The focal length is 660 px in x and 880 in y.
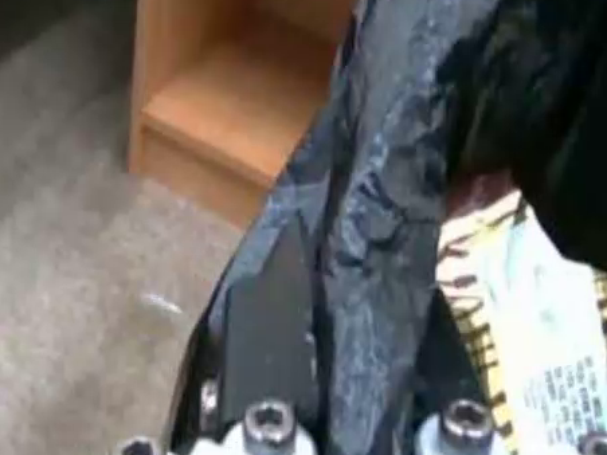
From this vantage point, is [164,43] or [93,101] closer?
[164,43]

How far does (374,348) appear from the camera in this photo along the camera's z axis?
101 millimetres

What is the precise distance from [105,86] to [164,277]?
11.38 inches

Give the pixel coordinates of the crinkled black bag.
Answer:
[372,230]

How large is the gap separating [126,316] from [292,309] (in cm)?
52.7

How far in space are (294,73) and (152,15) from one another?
0.746 ft

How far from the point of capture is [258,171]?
69.5cm

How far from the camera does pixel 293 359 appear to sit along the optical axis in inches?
4.14

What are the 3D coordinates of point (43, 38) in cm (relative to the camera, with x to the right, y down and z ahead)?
(-35.9, -19.5, 88.7)

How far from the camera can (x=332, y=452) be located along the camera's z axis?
0.095 metres

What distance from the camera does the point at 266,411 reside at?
0.314 ft

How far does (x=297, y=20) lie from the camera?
0.943 metres

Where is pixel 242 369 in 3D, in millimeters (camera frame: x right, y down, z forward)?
(-10, 17, 104)

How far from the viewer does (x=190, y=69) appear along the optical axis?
2.586ft

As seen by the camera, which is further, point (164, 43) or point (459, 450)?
point (164, 43)

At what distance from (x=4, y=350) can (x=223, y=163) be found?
268mm

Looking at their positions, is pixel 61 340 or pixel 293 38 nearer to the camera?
pixel 61 340

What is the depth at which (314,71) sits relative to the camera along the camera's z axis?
86.1 cm
